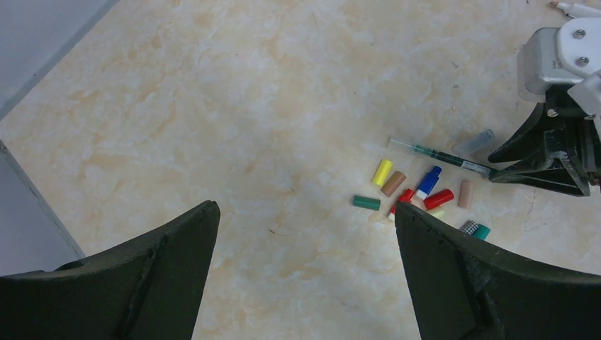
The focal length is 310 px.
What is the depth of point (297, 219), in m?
0.365
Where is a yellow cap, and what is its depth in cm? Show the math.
Location: (380, 176)
Endpoints: (376, 185), (388, 160)
Span in pixels = √((388 - 376)² + (185 - 160)²) = 28 px
Real span ≈ 3.1 cm
Distance = focal length × real span / span in pixels = 310 × 3.1 / 28 = 34.3 cm
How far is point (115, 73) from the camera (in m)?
0.418
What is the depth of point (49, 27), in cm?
41.4
